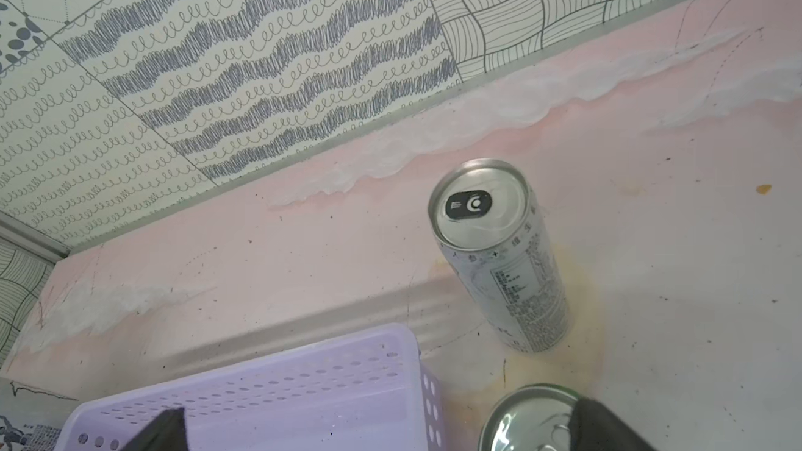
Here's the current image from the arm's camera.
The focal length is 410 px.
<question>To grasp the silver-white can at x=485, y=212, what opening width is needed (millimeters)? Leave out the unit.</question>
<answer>49</answer>
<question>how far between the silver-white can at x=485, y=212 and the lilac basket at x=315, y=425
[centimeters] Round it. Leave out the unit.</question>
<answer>24</answer>
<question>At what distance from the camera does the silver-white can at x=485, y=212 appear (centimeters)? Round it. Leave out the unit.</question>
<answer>21</answer>
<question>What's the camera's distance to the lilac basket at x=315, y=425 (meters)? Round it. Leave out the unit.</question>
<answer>0.34</answer>
